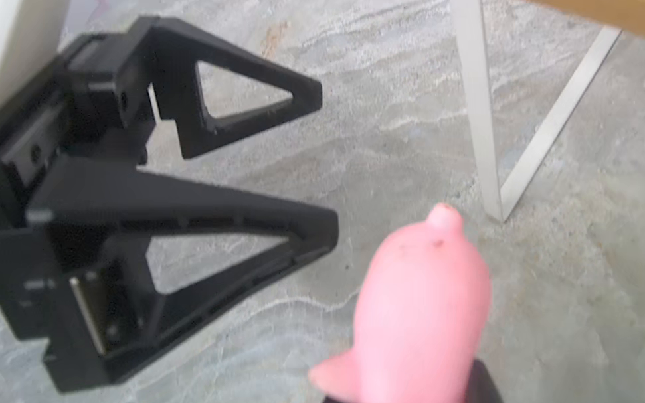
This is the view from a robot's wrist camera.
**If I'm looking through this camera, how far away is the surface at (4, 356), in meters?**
0.330 meters

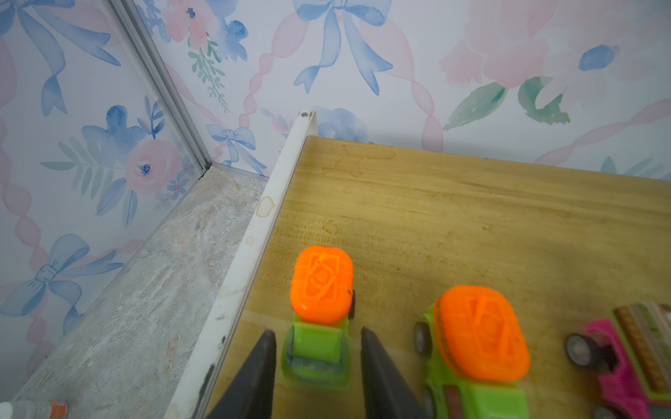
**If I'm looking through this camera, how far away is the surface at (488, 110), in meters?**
0.358 meters

